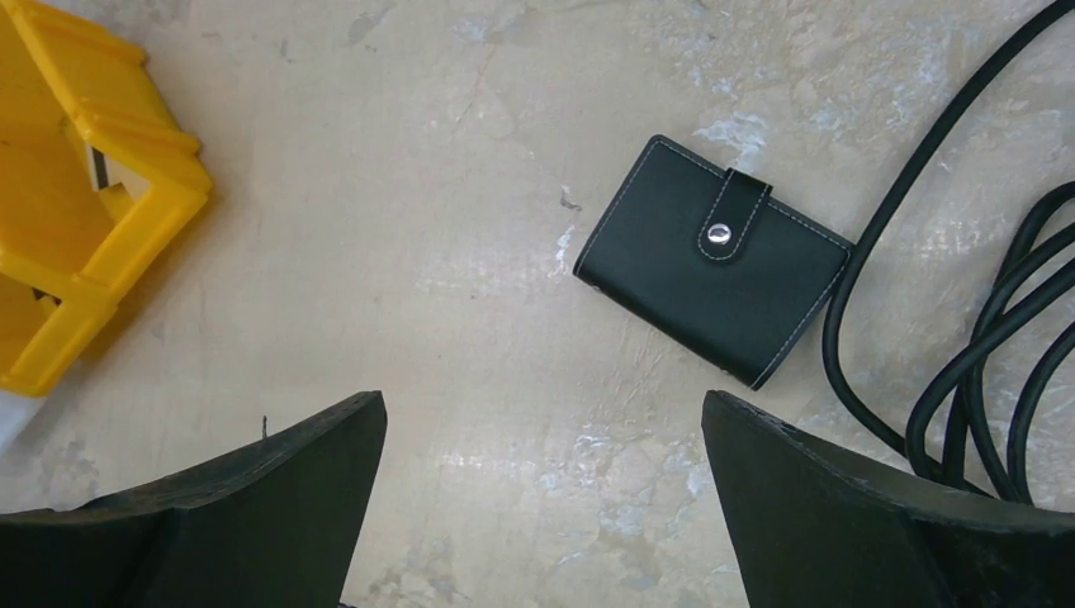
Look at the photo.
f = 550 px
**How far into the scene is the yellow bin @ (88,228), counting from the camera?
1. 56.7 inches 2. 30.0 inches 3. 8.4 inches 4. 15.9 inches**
4

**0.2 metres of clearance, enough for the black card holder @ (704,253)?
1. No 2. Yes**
2

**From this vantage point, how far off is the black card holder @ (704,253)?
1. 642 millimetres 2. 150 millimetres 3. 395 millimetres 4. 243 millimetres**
4

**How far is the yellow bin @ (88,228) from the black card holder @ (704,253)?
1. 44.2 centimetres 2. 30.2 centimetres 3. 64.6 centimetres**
1

